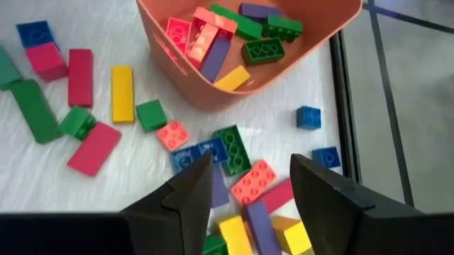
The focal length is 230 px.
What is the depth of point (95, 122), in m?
0.276
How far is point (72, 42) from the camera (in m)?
0.306
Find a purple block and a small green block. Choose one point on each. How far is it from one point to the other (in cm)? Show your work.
Purple block: pixel (265, 239), depth ≈ 27.3 cm
Small green block: pixel (150, 112), depth ≈ 28.3 cm
Gap across the image ≈ 20.5 cm
Depth gap = 28.3 − 27.3 = 1.0 cm
Distance = √(gap across the image² + depth gap²) = √(20.5² + 1.0²) = 20.5 cm
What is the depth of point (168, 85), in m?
0.328
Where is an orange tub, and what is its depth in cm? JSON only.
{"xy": [325, 15], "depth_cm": 34.1}
